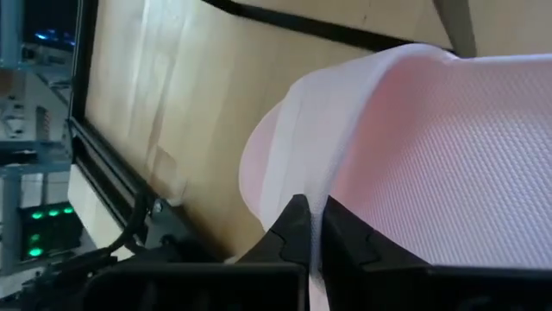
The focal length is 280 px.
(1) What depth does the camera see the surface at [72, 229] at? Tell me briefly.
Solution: Approximately 2967 millimeters.
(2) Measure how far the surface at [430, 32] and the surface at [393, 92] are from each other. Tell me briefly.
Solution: Roughly 67 millimeters in a straight line.
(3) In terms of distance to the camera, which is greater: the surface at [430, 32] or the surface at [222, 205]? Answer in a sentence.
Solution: The surface at [222, 205] is farther.
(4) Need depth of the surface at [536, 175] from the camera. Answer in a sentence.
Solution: It's roughly 117 millimeters from the lens.
